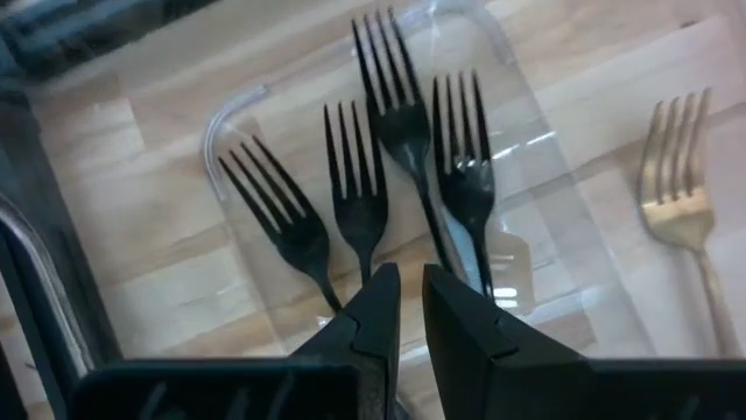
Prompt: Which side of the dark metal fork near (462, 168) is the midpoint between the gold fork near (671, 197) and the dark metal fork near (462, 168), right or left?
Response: right

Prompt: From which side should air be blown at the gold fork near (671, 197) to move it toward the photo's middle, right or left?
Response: right

